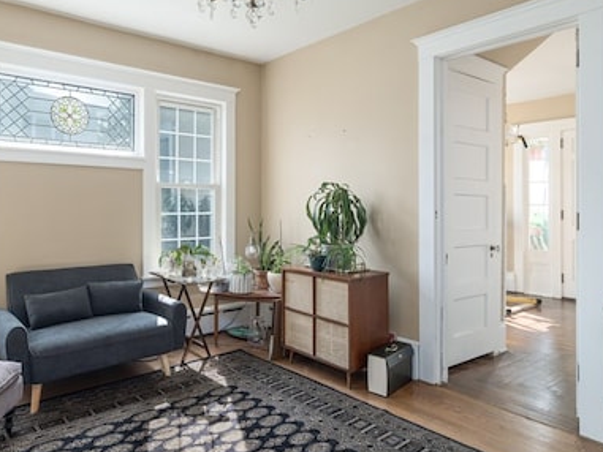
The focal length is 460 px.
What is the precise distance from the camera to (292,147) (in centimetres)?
466

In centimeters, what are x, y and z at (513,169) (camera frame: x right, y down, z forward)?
(304, -85, 731)

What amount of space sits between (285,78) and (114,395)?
10.9 feet

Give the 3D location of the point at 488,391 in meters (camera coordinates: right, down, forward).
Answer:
(1.28, 1.16, 3.57)

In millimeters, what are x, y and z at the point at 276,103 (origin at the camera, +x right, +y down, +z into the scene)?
(-290, -1298, 4822)

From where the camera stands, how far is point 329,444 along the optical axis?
8.64 ft

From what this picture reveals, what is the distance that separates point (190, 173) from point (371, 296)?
84.6 inches

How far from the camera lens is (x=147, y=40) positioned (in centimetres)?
401

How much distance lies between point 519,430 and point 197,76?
378cm

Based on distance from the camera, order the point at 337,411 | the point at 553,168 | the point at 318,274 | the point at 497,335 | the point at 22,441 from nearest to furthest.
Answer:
the point at 22,441, the point at 337,411, the point at 318,274, the point at 497,335, the point at 553,168

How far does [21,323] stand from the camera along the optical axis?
2.97m

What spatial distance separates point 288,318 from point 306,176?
4.59 ft

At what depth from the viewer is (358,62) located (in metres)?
4.00

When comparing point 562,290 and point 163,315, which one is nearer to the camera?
point 163,315

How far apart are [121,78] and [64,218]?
4.39 ft

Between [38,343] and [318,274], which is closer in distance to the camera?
[38,343]

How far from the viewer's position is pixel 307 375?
3.66 metres

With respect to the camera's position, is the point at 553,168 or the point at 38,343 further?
the point at 553,168

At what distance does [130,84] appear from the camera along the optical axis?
3930 mm

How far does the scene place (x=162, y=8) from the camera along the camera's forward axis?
3.44 meters

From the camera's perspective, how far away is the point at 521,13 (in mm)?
3069

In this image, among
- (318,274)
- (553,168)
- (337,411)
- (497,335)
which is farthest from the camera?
(553,168)

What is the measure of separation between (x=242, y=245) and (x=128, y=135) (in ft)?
5.39
